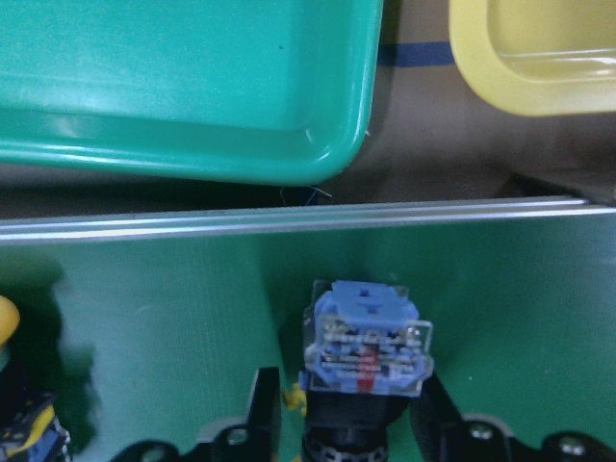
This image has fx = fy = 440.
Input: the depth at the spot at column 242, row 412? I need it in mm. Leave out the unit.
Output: 161
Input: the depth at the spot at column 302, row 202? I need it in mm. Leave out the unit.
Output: 212
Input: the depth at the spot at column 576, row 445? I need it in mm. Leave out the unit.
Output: 102
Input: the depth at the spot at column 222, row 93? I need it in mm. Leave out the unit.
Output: 198
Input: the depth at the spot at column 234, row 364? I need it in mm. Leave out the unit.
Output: 156
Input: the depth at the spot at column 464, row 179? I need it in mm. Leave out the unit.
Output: 215
